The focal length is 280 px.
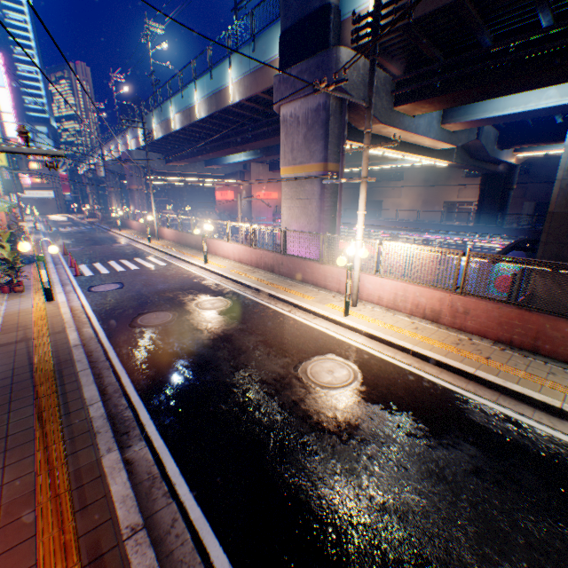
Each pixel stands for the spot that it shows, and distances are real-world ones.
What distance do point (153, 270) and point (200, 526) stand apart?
14217 millimetres

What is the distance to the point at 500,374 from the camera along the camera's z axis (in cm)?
604

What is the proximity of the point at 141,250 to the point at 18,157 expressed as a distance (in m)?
14.5

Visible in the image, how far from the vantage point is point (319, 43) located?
11570mm

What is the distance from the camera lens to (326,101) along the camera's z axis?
11.9m

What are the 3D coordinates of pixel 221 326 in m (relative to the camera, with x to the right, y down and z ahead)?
(-1.94, 1.31, 8.80)

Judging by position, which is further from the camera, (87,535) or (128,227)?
(128,227)

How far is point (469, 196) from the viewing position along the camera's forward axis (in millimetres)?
44812

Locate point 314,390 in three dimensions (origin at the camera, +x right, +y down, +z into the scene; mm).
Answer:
(633, 2192, 5871)

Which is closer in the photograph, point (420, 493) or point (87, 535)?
point (87, 535)

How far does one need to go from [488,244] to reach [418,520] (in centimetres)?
1880

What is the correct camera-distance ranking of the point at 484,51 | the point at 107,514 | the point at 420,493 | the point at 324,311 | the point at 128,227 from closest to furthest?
1. the point at 107,514
2. the point at 420,493
3. the point at 324,311
4. the point at 484,51
5. the point at 128,227

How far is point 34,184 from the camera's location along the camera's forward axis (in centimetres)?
6444

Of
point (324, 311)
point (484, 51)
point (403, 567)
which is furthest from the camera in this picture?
point (484, 51)

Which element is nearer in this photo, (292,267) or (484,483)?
(484,483)

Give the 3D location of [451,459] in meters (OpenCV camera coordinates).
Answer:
(2.54, 2.66, 4.31)

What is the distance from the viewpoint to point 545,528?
3.41m

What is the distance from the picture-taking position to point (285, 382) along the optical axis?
612 cm

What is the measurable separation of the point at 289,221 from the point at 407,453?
1221cm

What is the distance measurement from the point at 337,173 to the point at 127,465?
12847 mm

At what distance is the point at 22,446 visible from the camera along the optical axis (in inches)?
167

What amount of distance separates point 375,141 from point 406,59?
3945mm

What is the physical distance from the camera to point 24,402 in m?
5.18
